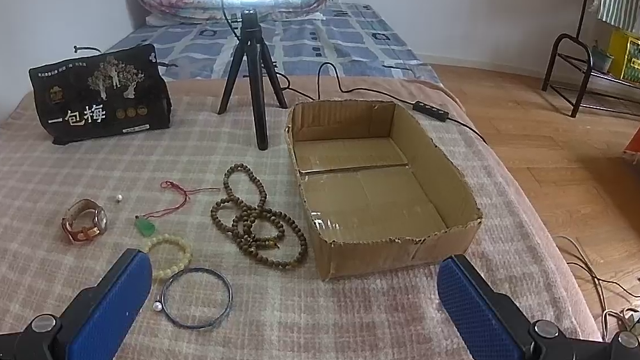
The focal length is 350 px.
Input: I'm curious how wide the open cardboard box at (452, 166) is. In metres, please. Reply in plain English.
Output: The physical width of the open cardboard box at (452, 166) comes out to 0.189 metres.
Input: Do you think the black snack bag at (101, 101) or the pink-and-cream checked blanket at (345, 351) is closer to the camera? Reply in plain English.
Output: In this photo, of the black snack bag at (101, 101) and the pink-and-cream checked blanket at (345, 351), the one closer to the camera is the pink-and-cream checked blanket.
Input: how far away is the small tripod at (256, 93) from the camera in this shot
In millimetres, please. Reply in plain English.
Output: In camera coordinates, the small tripod at (256, 93) has a depth of 503 millimetres.
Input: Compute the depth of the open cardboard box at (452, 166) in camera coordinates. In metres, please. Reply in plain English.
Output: From the lens, the open cardboard box at (452, 166) is about 0.364 metres away.
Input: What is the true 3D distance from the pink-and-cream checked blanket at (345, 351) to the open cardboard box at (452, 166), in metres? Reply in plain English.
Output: The direct distance between the pink-and-cream checked blanket at (345, 351) and the open cardboard box at (452, 166) works out to 0.233 metres.
